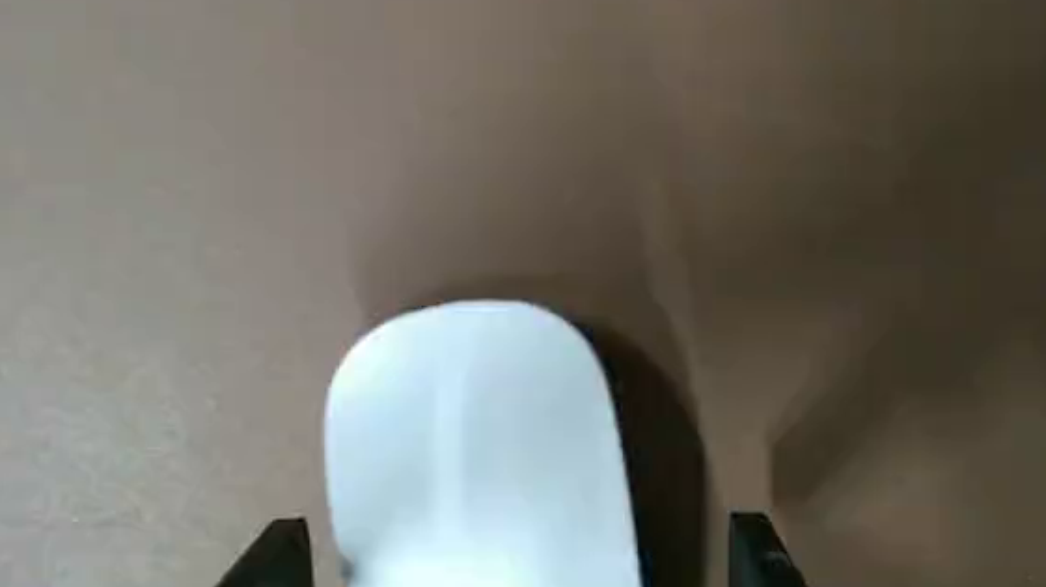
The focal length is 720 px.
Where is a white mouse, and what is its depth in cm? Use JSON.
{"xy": [478, 492], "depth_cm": 13.7}
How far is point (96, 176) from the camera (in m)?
0.14
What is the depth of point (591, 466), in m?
0.14
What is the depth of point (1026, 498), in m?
0.16
